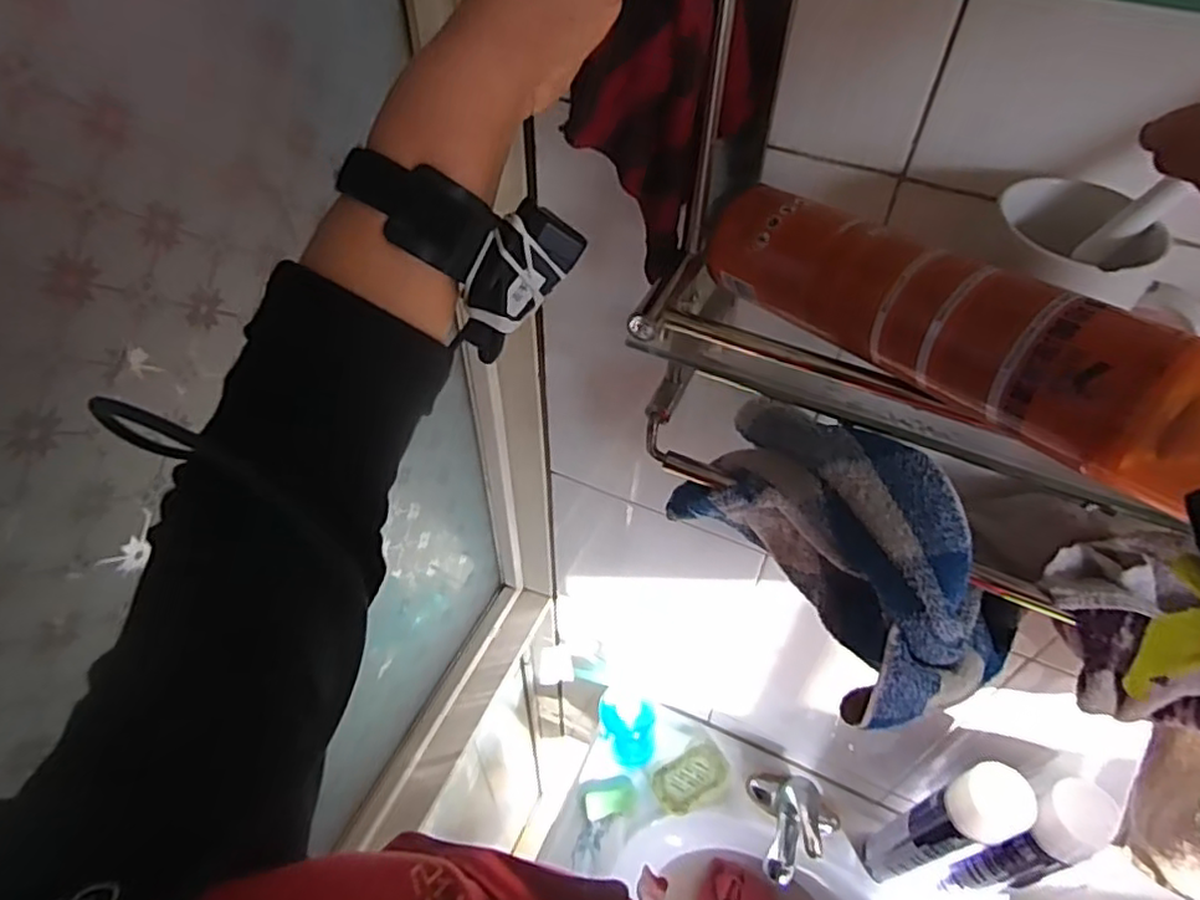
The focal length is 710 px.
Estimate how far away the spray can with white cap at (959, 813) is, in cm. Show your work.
Endpoints: (861, 861), (1029, 785)
Real size ≈ 20.5 cm
Apparent size = sqrt((1029 - 861)^2 + (861 - 785)^2) = 184 px
Distance = focal length * real size / apparent size = 710 * 20.5 / 184 = 79.1 cm
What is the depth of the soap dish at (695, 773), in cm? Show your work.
Endpoints: (658, 801), (725, 756)
Real size ≈ 11.3 cm
Apparent size = sqrt((725 - 658)^2 + (801 - 756)^2) = 81 px
Distance = focal length * real size / apparent size = 710 * 11.3 / 81 = 99.0 cm
